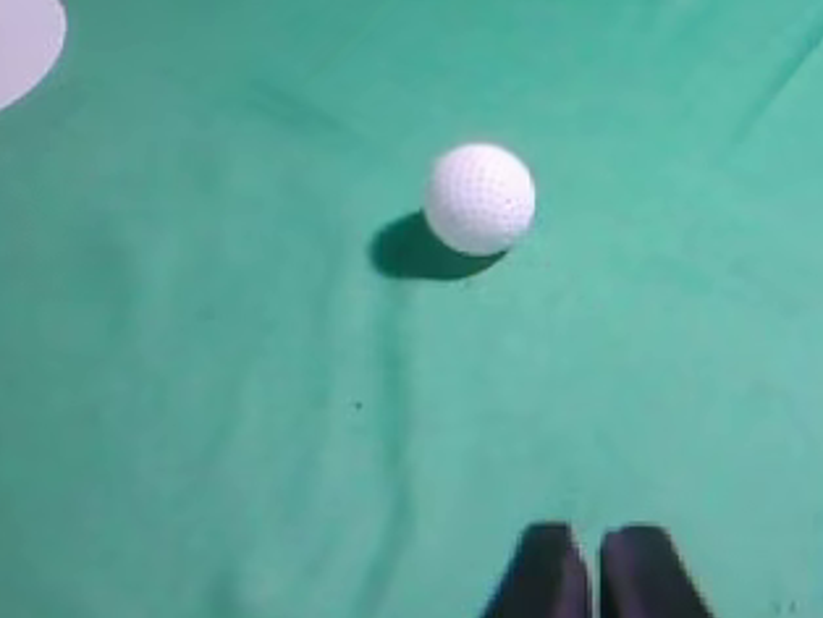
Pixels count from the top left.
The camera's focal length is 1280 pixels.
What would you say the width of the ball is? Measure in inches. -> About 1.5 inches.
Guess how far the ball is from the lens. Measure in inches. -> About 17.3 inches.
